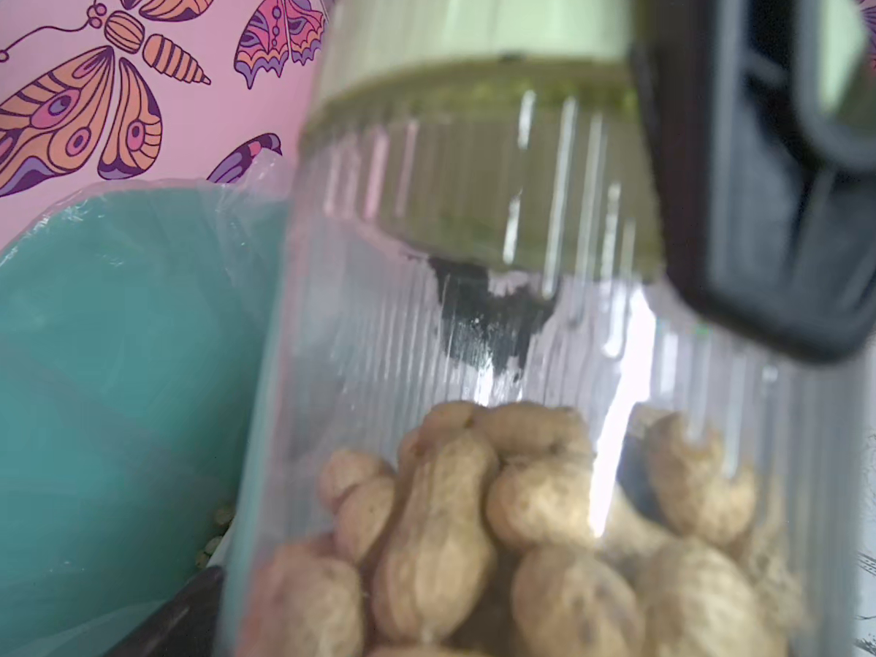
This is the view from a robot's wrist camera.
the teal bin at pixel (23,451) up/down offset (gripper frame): down: 78 mm
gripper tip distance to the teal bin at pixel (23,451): 271 mm
